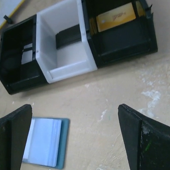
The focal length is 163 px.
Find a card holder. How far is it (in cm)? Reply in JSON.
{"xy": [46, 142], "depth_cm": 35.0}
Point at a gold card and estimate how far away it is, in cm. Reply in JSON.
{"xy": [116, 15], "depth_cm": 39.7}
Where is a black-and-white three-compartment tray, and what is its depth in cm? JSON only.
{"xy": [65, 68], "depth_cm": 35.7}
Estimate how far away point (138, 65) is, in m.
0.336
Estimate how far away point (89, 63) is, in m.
0.341
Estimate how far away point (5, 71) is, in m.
0.419
